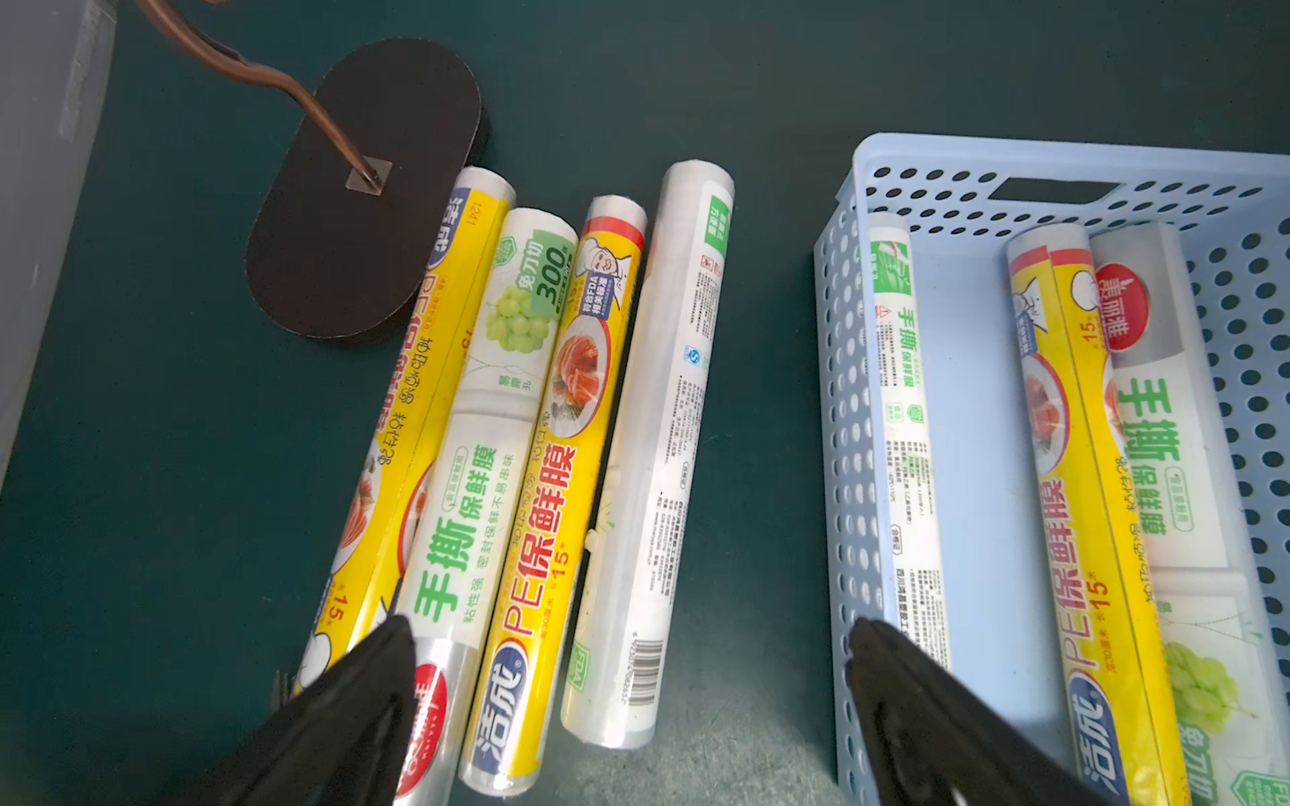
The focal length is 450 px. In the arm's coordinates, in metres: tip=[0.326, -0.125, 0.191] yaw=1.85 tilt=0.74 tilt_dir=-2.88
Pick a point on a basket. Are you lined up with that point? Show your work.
Basket: at (1108, 191)
Going straight down, the gripper lands at: (634, 577)
Offset right in the picture ~ 0.282 m
Offset up in the picture ~ 0.200 m
Picture right, in the arm's axes = (cos(yaw), sin(yaw)) = (cos(1.85), sin(1.85)) = (-0.276, 0.961)
Picture up, in the arm's axes = (-sin(yaw), cos(yaw)) = (-0.961, -0.276)
Move = offset right * picture right + offset up * picture up = 0.282 * (-0.276, 0.961) + 0.200 * (-0.961, -0.276) = (-0.270, 0.216) m
Goal = tip + move = (0.326, -0.125) + (-0.270, 0.216) = (0.056, 0.091) m
Length of the move = sqrt((-0.270)**2 + 0.216**2) = 0.346 m
Lined up (within 0.02 m)? 0.346 >= 0.02, so no
